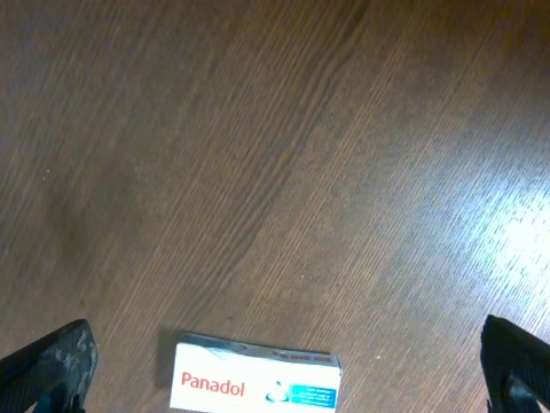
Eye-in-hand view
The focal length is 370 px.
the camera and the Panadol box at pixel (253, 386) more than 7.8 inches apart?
Yes
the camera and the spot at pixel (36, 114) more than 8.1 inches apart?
Yes
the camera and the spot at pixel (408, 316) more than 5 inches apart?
Yes
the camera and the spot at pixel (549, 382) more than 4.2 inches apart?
No
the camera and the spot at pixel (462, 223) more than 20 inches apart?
No
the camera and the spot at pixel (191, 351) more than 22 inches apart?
No
